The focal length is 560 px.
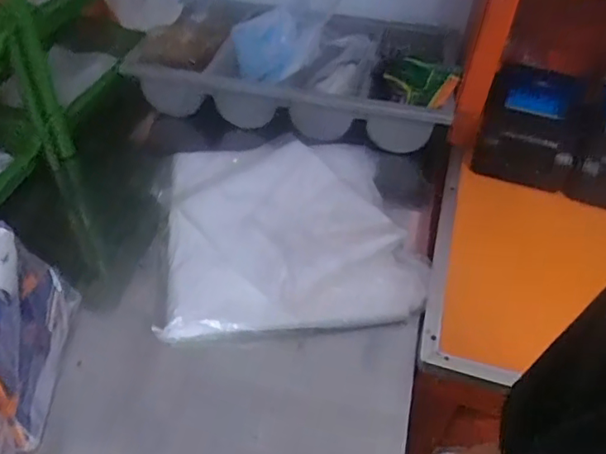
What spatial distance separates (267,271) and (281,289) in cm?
3.3

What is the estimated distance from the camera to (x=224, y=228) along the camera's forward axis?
2.315ft

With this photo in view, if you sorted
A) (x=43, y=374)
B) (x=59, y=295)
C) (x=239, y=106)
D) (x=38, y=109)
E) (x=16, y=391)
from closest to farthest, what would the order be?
(x=16, y=391)
(x=43, y=374)
(x=59, y=295)
(x=38, y=109)
(x=239, y=106)

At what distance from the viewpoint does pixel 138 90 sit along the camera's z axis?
920mm

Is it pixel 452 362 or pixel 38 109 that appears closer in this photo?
pixel 452 362

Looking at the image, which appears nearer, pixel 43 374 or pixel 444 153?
pixel 43 374

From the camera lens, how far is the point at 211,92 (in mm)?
866

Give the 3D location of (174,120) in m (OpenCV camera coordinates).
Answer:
(-0.222, -0.184, 0.958)

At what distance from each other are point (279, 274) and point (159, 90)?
41.4 centimetres

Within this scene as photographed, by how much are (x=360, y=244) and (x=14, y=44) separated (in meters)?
0.510

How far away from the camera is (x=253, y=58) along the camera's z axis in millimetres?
922

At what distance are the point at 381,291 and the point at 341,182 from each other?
18.7 cm

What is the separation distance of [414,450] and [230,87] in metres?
0.553

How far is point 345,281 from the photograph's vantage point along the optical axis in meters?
0.655

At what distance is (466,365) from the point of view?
1.879 ft

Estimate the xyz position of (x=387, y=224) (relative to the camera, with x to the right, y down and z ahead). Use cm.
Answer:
(10.6, -0.4, 69.7)

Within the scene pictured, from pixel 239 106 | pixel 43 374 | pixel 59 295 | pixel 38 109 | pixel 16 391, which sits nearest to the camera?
pixel 16 391

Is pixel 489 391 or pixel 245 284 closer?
pixel 489 391

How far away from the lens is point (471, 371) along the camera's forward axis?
0.570 m

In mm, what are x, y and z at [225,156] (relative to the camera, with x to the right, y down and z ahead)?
(-111, -101, 793)

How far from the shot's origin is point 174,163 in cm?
80.7

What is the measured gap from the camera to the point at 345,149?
0.844 m

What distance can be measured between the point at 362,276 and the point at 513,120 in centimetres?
30.7
